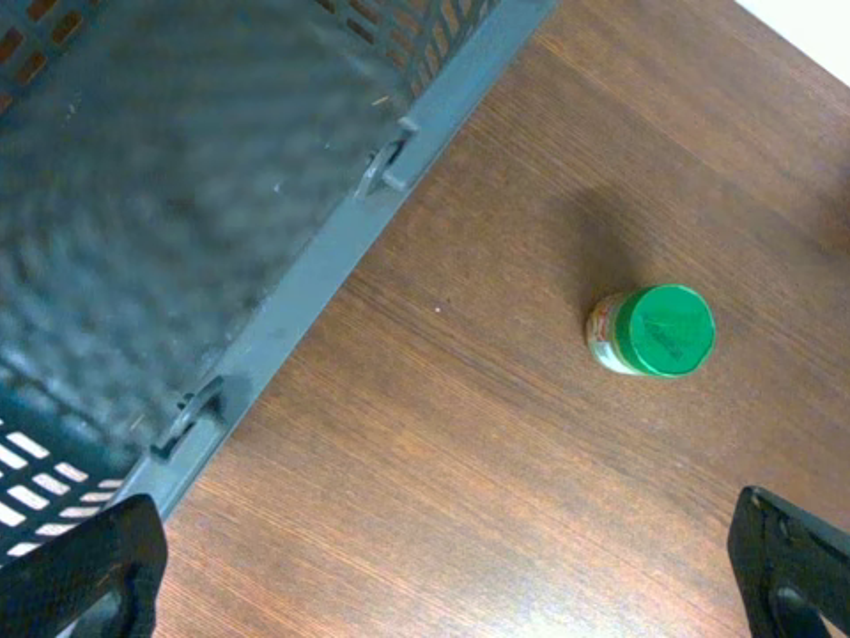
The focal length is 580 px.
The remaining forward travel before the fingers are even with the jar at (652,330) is 29.1 centimeters.
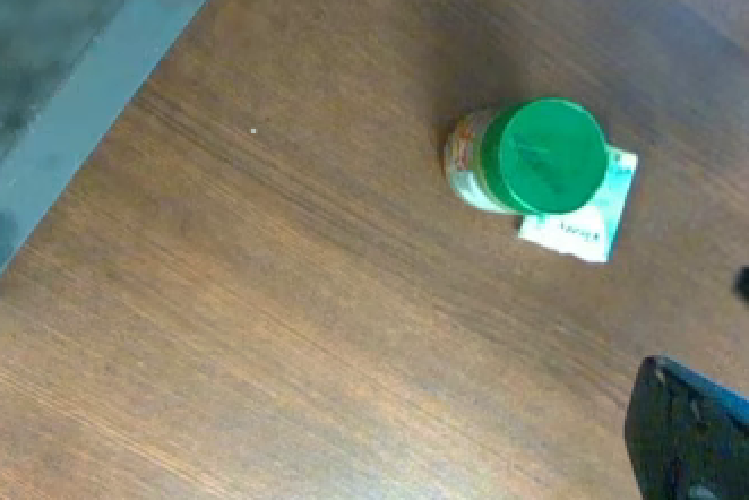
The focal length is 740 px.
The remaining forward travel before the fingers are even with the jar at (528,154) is 29.2 centimeters.
